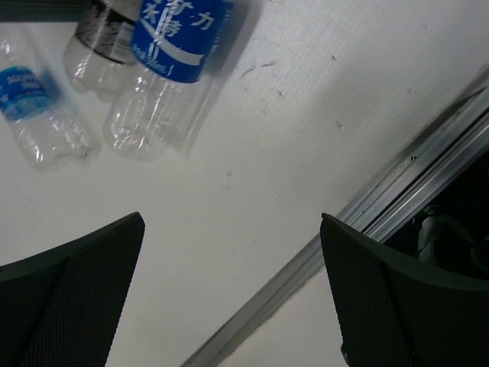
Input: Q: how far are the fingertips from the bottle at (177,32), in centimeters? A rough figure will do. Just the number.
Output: 15
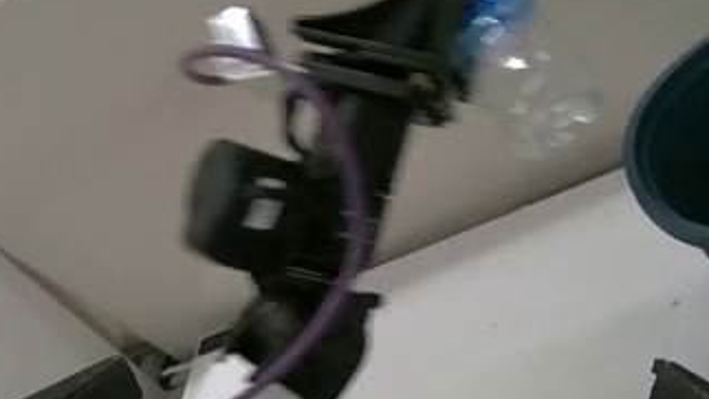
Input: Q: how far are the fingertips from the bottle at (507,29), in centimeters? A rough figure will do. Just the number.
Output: 41
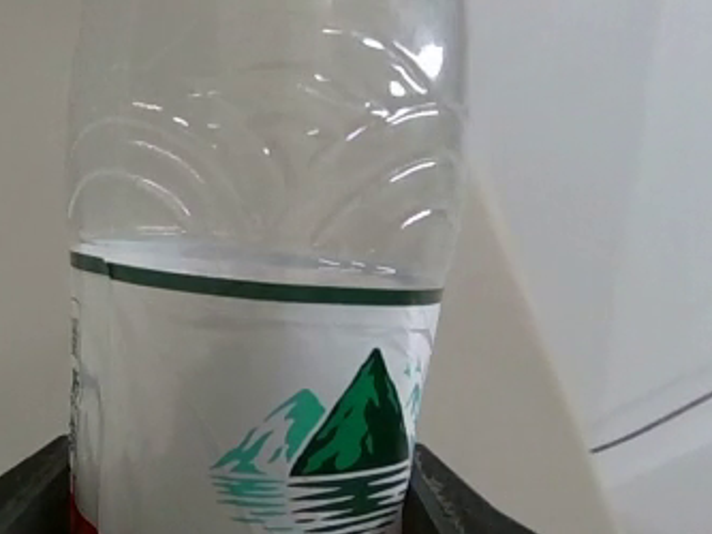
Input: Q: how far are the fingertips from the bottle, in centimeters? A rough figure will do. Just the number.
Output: 6
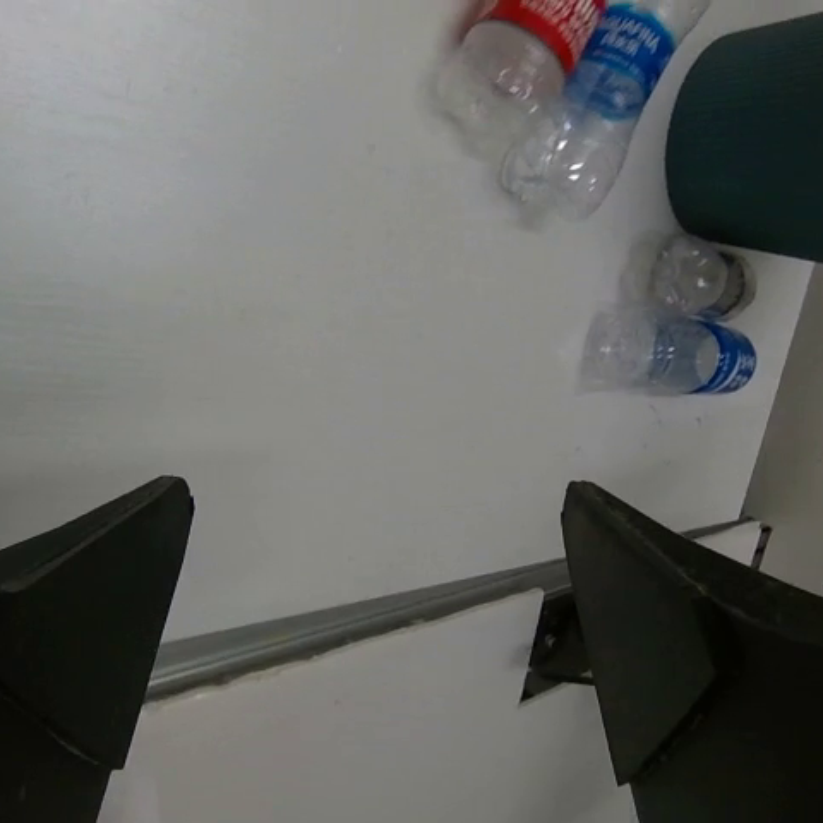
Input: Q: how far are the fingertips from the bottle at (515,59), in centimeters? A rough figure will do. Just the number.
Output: 31
